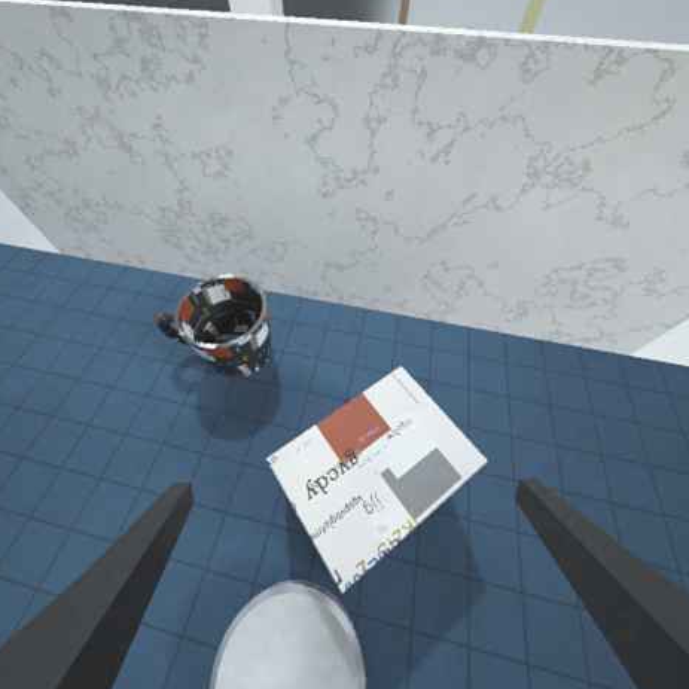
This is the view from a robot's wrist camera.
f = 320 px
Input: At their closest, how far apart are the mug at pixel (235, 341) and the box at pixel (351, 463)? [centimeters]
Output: 9.2 cm.
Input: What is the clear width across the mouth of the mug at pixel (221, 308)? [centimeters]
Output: 6.9 cm.
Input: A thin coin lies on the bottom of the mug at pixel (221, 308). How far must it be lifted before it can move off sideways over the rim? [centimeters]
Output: 6.6 cm.
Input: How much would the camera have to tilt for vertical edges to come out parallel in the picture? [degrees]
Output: 59°.
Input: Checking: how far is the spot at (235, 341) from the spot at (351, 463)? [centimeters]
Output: 12.7 cm.
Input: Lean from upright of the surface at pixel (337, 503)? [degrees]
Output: 90°.
